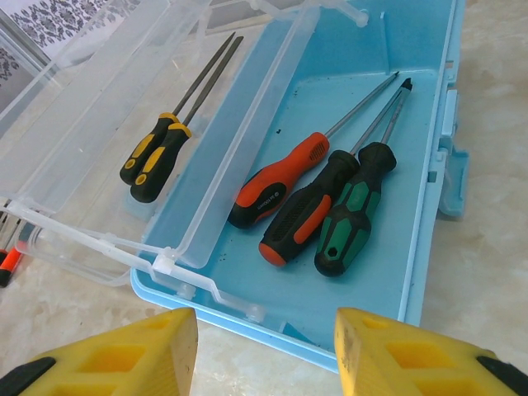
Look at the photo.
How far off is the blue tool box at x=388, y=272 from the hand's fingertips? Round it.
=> 13 cm
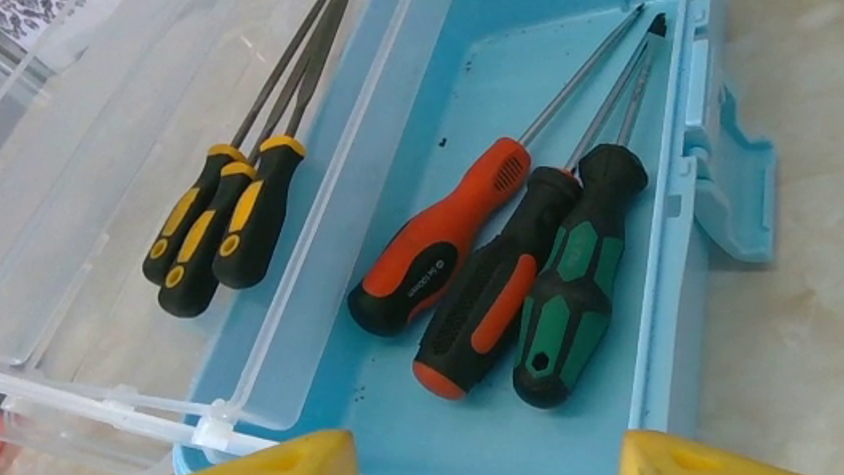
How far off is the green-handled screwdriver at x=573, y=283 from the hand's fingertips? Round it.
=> 12 cm
